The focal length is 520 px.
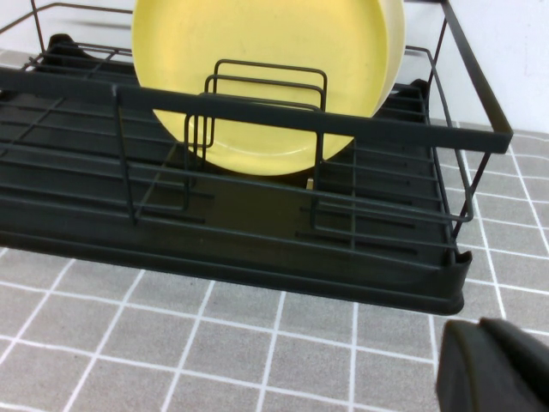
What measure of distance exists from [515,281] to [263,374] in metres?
0.20

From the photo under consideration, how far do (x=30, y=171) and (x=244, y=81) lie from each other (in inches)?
7.05

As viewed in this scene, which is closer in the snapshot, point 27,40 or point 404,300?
point 404,300

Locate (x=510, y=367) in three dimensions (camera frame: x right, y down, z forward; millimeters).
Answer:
(42, 26, 92)

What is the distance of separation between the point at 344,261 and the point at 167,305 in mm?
122

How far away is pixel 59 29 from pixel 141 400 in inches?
17.54

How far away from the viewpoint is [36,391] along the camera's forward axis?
27.7 cm

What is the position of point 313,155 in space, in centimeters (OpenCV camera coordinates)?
(3.2, -4.9, 41.6)

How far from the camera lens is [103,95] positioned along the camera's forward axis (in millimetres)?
273

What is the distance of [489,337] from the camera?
0.341 ft

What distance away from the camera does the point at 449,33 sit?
0.51m

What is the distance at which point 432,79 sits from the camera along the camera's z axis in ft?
1.77

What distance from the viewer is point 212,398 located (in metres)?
0.28

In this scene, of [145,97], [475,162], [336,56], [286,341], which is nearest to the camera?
[145,97]

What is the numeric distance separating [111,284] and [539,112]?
46.2cm

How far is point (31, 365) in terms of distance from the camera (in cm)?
28.8

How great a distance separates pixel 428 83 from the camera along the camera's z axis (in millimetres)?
533

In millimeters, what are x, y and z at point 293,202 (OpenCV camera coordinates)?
(16, -12, 402)

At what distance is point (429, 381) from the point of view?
0.31 m

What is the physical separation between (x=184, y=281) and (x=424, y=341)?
15.8cm

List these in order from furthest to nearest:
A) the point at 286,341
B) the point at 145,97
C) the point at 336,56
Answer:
the point at 336,56 > the point at 286,341 > the point at 145,97

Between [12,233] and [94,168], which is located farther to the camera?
[94,168]

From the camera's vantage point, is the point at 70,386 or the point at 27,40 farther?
the point at 27,40
